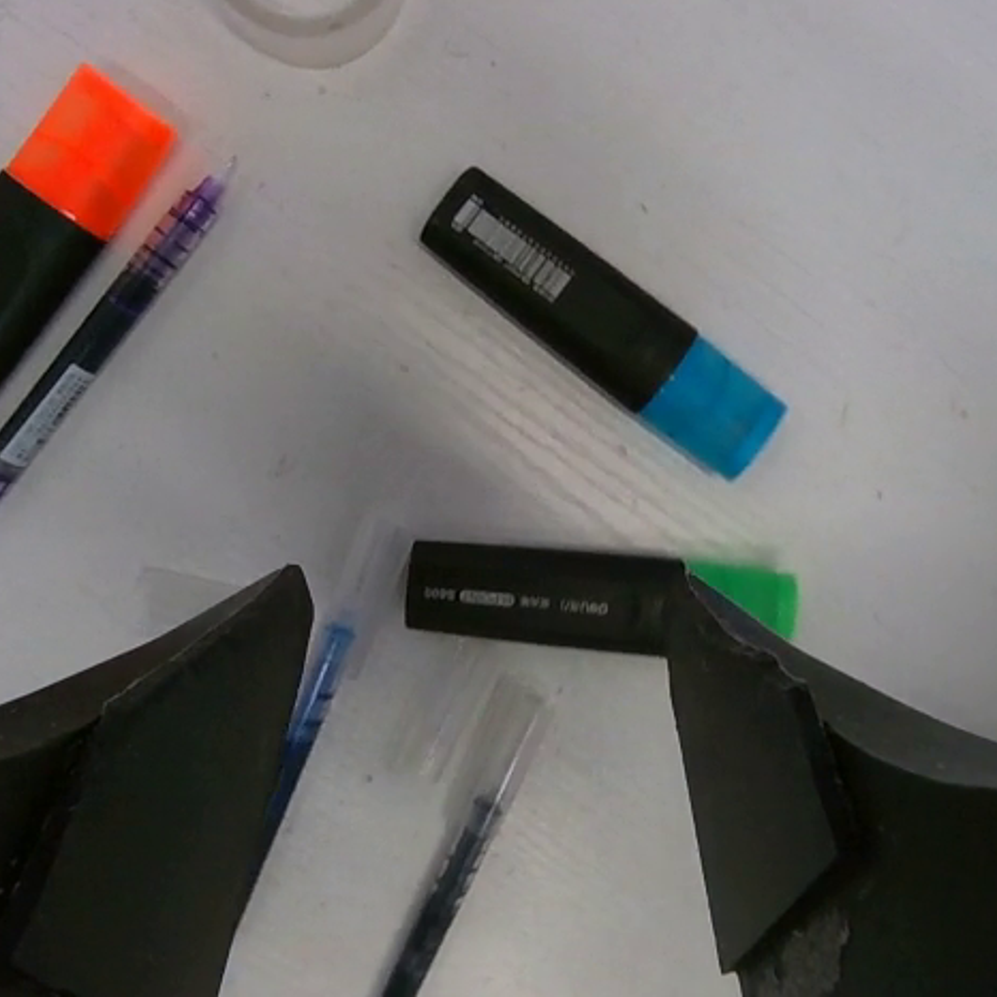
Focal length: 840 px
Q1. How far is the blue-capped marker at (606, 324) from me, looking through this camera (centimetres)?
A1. ~21.2 centimetres

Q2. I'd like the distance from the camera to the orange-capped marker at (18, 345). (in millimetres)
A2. ~202 millimetres

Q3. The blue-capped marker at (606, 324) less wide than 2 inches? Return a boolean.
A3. True

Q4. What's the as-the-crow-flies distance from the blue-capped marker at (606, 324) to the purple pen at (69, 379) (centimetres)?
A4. ~13.4 centimetres

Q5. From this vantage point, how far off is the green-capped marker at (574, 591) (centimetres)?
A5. ~21.9 centimetres

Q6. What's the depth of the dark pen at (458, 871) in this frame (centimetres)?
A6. ~23.3 centimetres

